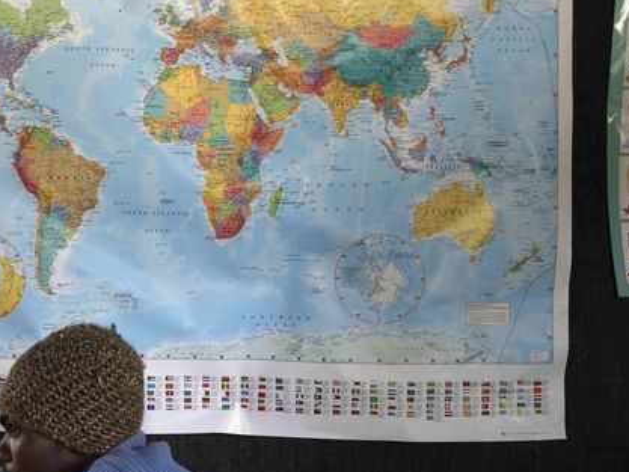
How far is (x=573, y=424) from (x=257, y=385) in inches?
26.6

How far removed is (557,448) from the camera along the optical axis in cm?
211

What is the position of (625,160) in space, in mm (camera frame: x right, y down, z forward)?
(646, -155, 2127)

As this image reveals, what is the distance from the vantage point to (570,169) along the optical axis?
212 centimetres

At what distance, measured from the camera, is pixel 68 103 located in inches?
82.8

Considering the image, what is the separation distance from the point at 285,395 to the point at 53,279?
56cm

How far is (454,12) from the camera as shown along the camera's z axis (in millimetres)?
2110

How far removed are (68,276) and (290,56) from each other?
670 mm

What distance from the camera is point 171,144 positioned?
2102 mm

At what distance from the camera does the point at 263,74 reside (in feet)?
6.91

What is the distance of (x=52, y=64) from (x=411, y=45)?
2.52 ft

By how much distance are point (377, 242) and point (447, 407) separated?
0.38m

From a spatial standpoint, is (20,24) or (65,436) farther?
(20,24)

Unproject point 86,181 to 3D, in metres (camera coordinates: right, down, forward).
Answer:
(-0.49, -0.12, 2.10)

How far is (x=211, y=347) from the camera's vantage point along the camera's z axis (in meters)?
2.09

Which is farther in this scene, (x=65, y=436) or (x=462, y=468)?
(x=462, y=468)

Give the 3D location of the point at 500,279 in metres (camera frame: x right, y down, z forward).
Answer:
(0.39, 0.09, 2.11)

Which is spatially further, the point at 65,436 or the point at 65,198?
the point at 65,198

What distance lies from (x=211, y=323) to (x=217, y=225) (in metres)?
0.21

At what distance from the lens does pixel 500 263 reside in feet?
6.91

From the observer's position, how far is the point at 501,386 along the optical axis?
210cm
